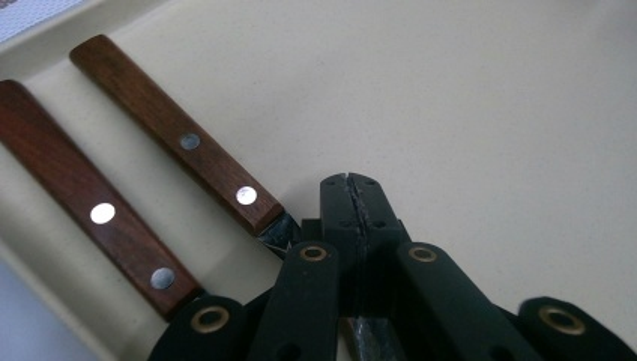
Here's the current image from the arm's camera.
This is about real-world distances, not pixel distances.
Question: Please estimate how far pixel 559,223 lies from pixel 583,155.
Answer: About 4.4 cm

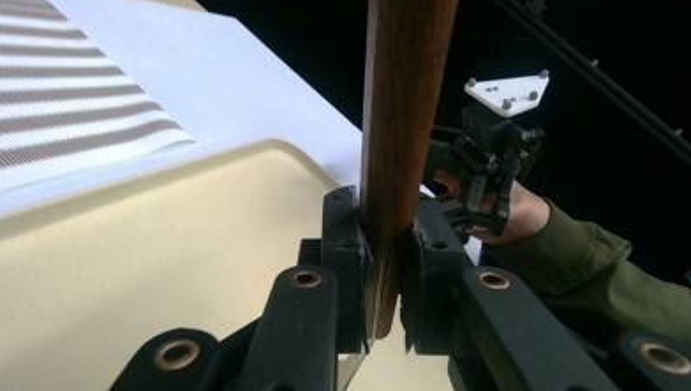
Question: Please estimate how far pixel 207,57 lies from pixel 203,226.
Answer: About 26.7 cm

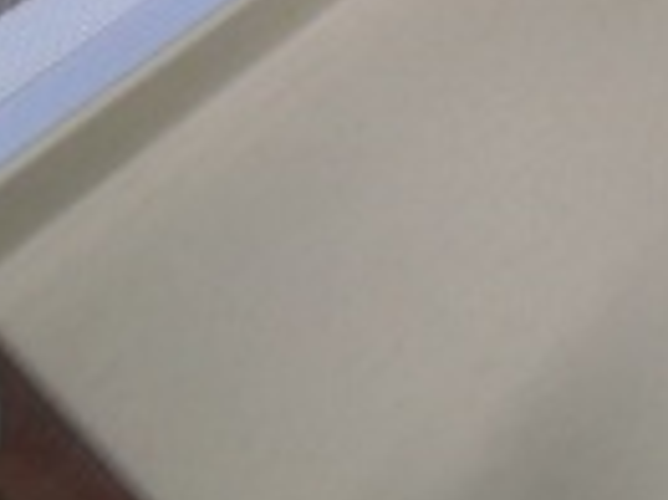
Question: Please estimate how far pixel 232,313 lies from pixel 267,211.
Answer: About 1.9 cm

